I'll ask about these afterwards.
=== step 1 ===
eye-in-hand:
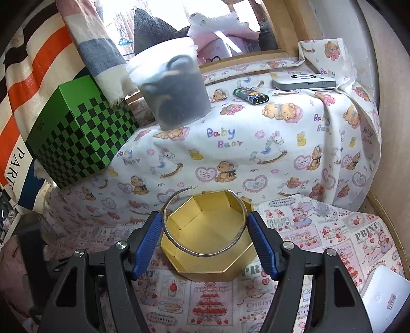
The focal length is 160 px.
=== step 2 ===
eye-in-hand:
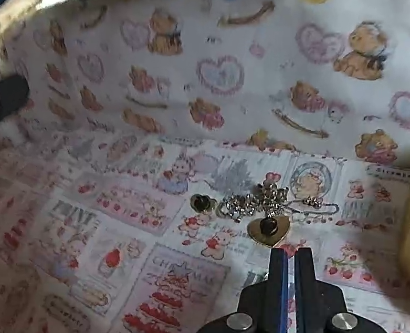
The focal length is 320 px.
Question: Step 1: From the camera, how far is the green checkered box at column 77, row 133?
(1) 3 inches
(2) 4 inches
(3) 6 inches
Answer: 3

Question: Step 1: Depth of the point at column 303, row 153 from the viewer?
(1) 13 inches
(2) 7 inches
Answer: 2

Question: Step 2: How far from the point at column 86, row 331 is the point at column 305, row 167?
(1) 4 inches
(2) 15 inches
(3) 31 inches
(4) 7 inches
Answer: 4

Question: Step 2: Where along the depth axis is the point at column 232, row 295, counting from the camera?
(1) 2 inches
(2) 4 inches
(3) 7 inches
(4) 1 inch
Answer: 3

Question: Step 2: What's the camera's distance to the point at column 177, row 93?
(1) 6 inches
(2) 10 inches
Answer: 2

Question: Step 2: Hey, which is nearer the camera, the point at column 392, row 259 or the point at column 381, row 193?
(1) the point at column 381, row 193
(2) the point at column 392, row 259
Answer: 2

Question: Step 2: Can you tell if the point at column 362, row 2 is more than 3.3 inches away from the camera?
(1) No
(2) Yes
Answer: 2

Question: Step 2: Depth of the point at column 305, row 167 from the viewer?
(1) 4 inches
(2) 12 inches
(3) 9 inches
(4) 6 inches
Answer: 3

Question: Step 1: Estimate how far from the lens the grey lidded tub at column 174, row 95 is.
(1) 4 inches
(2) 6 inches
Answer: 2

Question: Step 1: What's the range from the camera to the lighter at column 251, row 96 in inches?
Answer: 7 inches

